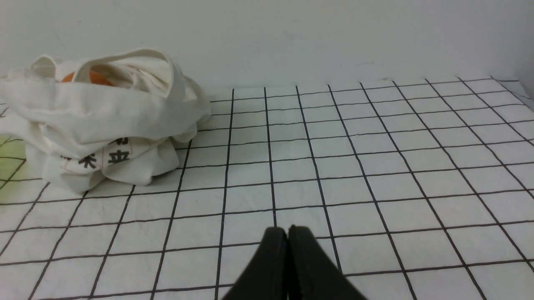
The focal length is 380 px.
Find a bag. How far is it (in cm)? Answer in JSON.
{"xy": [100, 121], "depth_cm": 32.2}
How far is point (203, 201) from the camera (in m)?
0.368
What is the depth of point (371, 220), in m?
0.339
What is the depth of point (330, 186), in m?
0.379
